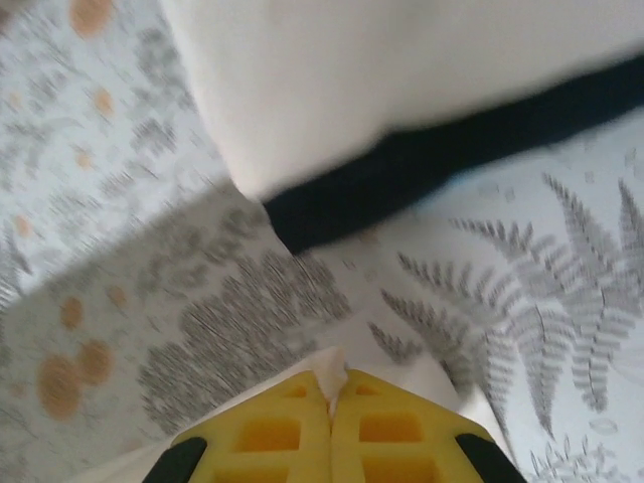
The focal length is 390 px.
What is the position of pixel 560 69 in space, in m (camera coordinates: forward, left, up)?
(0.100, -0.061, 0.044)

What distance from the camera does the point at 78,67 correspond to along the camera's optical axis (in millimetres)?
271

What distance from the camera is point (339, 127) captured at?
111 mm

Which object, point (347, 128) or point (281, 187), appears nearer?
point (347, 128)

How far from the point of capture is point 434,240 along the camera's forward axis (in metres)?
0.18

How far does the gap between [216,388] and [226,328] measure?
0.121 feet

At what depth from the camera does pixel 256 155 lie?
0.396 feet

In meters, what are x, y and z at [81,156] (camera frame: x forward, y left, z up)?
(0.270, 0.169, 0.059)

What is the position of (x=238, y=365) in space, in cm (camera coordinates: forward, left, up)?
(22.4, 4.9, -7.1)

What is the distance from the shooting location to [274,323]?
21.6cm

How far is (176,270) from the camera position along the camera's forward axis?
0.786 ft

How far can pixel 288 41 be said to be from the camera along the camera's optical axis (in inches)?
4.15

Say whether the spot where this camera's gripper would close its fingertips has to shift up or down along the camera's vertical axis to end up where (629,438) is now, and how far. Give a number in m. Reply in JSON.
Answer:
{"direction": "down", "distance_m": 0.044}

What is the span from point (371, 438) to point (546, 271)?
13.4 centimetres

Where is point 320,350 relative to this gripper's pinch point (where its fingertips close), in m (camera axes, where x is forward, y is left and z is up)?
(0.113, 0.004, -0.022)

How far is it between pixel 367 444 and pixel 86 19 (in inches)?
12.85

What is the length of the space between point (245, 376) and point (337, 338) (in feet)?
0.20

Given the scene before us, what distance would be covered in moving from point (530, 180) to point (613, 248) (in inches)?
1.67

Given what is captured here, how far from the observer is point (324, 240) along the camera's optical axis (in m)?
0.17

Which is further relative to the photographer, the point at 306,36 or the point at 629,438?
the point at 629,438

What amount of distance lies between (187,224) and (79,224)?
0.304 feet

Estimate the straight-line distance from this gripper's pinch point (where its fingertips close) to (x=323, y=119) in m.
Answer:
0.07

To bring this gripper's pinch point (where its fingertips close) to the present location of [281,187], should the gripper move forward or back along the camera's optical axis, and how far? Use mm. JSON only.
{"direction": "forward", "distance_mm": 39}

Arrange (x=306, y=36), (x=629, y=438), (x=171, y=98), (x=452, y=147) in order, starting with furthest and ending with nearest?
(x=171, y=98), (x=629, y=438), (x=452, y=147), (x=306, y=36)

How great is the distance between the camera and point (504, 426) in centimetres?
17.4

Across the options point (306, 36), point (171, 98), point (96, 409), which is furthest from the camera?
point (96, 409)

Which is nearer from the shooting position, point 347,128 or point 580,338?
point 347,128
